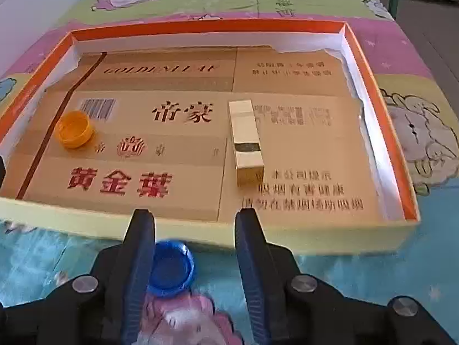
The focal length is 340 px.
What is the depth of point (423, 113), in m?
0.24
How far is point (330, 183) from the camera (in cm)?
20.9
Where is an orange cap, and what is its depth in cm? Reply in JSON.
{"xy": [74, 127], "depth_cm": 25.8}
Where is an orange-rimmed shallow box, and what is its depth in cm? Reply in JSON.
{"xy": [368, 87], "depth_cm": 24.1}
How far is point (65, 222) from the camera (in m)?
0.19
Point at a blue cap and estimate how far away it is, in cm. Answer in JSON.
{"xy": [171, 268], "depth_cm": 17.7}
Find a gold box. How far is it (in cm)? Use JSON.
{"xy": [246, 143], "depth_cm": 21.8}
